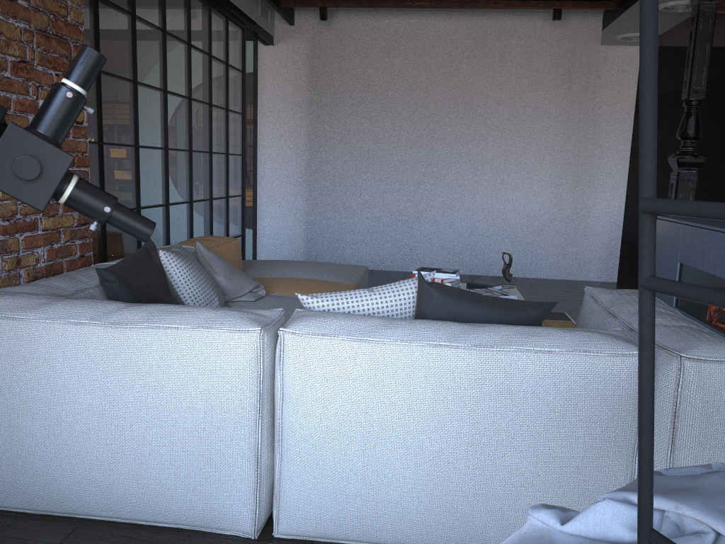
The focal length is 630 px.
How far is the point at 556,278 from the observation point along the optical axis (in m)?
6.78

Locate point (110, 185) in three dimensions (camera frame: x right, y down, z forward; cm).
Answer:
(-141, -51, 351)

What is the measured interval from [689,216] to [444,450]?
1.40m

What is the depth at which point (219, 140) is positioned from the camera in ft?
17.2

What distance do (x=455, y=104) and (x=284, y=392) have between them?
5396 millimetres

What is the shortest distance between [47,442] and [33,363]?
0.24 meters

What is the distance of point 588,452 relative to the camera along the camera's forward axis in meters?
1.70

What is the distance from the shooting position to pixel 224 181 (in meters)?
5.44

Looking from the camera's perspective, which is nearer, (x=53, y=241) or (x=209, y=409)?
(x=209, y=409)

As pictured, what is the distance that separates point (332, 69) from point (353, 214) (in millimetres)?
1548

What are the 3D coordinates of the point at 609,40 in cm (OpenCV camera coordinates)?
(241, -229, 612)

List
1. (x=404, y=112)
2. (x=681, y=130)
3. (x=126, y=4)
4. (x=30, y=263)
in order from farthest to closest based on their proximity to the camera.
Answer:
(x=404, y=112), (x=681, y=130), (x=126, y=4), (x=30, y=263)

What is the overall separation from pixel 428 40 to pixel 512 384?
18.2 ft

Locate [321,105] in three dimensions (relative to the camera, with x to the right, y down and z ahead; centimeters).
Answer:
(-45, -184, 676)

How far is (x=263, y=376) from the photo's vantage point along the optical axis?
1821mm

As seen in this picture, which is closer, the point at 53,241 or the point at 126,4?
the point at 53,241

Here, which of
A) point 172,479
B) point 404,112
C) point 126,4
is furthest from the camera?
point 404,112

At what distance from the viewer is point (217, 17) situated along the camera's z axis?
198 inches

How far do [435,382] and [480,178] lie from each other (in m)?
5.26

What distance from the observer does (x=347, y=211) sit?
6914 millimetres

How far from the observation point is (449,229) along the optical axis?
6822mm

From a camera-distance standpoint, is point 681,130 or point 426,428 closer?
point 426,428

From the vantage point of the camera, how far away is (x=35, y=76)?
2.49m
